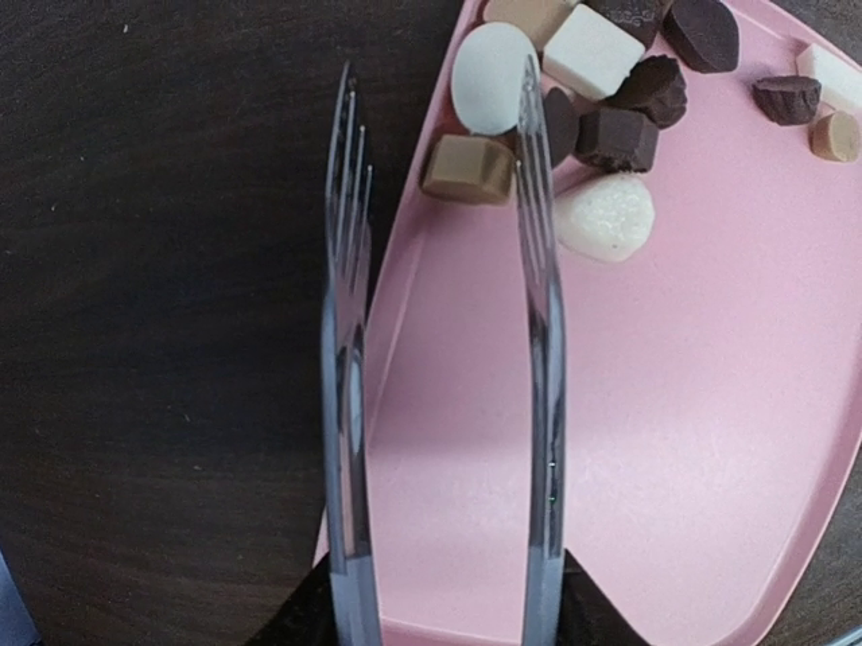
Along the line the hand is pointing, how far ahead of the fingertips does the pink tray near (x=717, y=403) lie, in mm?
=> 67 mm
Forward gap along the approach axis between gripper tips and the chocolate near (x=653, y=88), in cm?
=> 7.8 cm
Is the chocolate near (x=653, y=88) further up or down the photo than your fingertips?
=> Up
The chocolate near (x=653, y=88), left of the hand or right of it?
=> Right
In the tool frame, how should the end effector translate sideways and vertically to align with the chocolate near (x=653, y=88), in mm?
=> 65 mm right, 109 mm up
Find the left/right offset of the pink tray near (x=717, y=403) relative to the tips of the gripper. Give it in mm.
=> 105 mm right
